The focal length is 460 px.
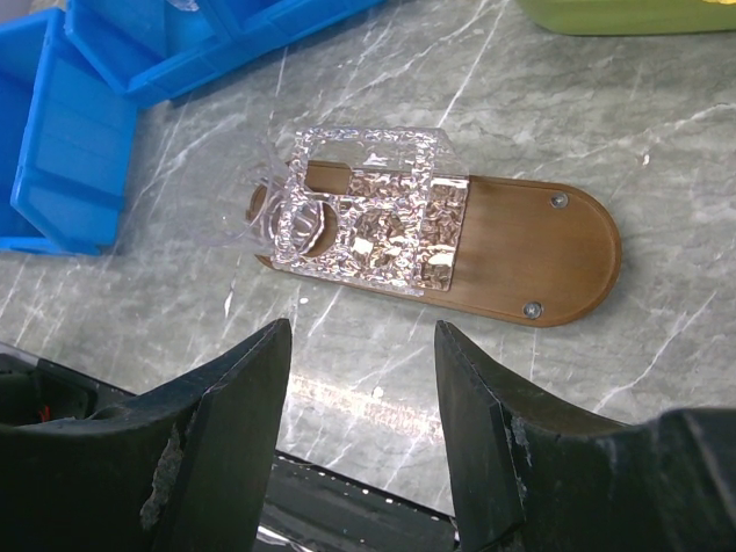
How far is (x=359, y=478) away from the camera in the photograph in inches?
14.54

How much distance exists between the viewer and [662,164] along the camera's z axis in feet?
1.017

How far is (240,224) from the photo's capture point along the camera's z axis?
0.450m

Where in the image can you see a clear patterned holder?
(368,218)

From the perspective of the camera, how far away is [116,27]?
48.2cm

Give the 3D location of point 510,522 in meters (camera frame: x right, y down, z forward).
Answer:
(0.021, 0.036, 0.067)

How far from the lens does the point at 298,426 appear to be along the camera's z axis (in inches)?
15.72

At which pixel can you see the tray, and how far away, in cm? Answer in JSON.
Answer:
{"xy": [542, 252], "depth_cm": 30.8}

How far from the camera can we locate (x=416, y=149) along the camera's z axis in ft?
0.880

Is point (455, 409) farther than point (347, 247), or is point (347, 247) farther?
point (347, 247)

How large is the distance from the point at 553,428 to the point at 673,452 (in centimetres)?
3.1

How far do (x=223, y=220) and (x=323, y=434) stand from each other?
231 mm

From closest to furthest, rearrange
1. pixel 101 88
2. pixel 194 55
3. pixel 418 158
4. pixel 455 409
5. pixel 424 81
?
1. pixel 455 409
2. pixel 418 158
3. pixel 424 81
4. pixel 194 55
5. pixel 101 88

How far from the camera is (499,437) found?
0.226 ft

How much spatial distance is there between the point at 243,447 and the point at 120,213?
0.525 meters

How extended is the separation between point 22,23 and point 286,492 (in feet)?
1.765

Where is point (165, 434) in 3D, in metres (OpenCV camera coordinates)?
(-0.029, 0.022, 0.065)

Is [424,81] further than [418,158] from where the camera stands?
Yes

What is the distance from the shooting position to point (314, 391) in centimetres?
39.8
